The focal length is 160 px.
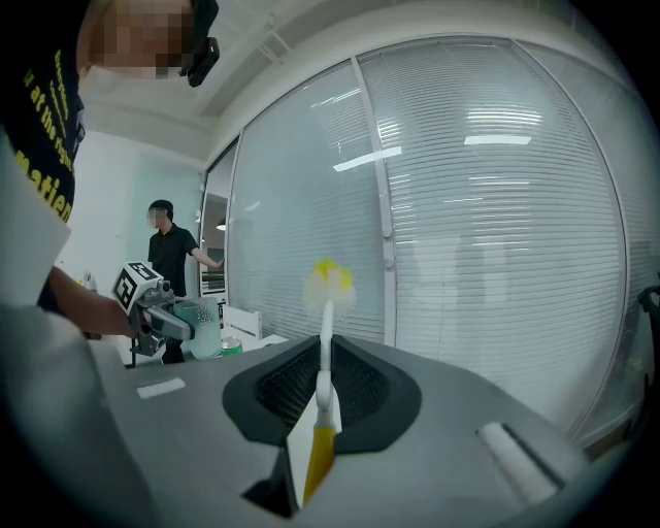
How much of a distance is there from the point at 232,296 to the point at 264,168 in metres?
0.914

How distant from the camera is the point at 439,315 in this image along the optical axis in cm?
41.0

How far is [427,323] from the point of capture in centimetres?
42.9

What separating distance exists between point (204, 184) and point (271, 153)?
1545 millimetres

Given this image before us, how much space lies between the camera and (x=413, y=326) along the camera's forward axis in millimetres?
453

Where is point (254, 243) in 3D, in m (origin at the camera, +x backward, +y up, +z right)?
(-0.880, 0.096, -0.443)

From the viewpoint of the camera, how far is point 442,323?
1.326 feet

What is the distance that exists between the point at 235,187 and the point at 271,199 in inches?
20.93

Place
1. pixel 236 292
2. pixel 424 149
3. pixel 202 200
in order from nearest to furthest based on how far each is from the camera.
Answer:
pixel 424 149
pixel 236 292
pixel 202 200

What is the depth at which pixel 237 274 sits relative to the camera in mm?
979

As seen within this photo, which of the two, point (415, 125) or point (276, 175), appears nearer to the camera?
point (415, 125)

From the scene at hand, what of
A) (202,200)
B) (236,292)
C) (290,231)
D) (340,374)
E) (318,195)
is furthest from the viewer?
(202,200)

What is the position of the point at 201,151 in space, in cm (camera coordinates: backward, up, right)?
(-153.3, 152.0, -176.2)

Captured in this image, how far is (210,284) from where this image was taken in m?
1.887

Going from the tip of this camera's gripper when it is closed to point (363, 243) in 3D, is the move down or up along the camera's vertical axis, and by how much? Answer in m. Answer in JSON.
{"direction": "up", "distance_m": 0.110}

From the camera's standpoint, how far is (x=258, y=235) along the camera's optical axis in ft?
2.820

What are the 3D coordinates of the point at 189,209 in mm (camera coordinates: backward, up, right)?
(-1479, 614, -1701)

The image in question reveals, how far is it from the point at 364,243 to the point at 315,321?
0.389m

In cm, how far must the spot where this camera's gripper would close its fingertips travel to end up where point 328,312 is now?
2.7

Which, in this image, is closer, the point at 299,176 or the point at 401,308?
the point at 401,308

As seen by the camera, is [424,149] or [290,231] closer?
[424,149]

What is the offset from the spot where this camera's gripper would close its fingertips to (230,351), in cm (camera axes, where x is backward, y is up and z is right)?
(-25.1, -20.4, -26.7)

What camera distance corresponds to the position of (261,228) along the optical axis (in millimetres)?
846

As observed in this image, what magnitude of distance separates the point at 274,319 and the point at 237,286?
417 mm

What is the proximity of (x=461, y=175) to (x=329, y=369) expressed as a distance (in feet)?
1.994

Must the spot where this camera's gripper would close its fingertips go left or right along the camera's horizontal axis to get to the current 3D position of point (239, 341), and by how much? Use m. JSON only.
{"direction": "left", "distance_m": 0.253}

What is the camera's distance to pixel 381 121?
19.35 inches
